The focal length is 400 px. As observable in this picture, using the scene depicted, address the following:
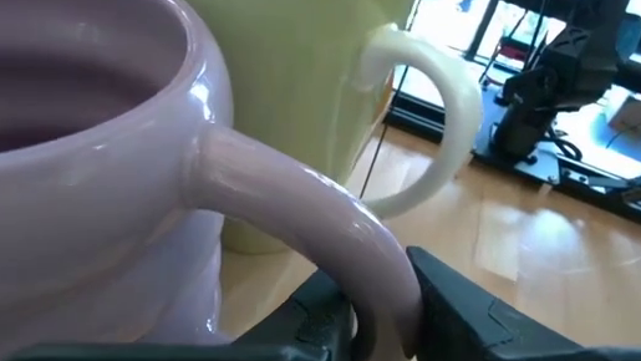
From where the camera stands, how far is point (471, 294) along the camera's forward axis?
0.075 m

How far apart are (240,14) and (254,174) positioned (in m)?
0.050

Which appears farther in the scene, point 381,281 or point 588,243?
point 588,243

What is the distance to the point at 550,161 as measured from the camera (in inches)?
20.95

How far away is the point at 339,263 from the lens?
2.85 inches

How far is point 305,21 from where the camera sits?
10.0 cm

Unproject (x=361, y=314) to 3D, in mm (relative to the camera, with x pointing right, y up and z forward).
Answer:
(8, -26, 77)

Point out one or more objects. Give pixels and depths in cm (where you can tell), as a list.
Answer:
- cream mug [310,76]: 10.9 cm
- lilac mug [75,151]

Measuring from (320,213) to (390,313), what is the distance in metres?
0.025

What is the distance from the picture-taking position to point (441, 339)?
0.240 feet

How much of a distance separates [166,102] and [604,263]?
1.703 ft

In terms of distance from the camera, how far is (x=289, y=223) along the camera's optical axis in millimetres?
69

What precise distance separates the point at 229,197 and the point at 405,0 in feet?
0.256

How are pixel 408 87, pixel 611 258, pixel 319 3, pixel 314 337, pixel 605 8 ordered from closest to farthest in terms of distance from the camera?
pixel 314 337 → pixel 319 3 → pixel 605 8 → pixel 611 258 → pixel 408 87

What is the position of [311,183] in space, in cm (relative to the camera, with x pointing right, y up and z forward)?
(-0.1, -0.1, 7.0)

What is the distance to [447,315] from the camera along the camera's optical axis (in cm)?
7.0

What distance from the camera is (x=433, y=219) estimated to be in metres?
0.439

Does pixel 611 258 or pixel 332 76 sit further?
pixel 611 258
